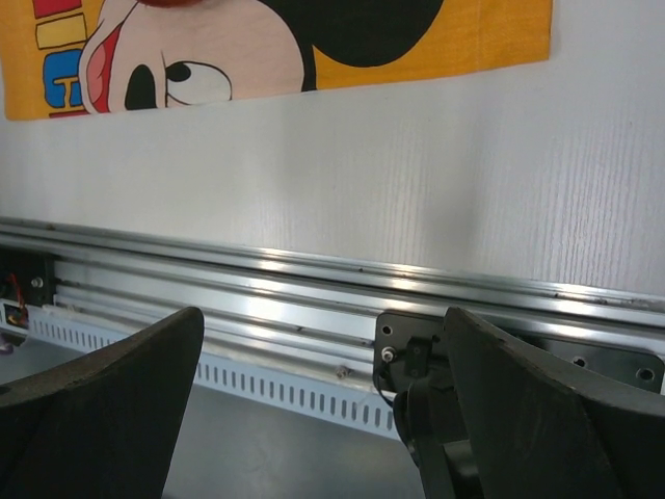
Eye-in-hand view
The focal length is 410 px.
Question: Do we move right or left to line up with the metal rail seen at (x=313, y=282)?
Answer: Left

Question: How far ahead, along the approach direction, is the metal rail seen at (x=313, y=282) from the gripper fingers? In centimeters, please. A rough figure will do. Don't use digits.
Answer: Fourteen centimetres

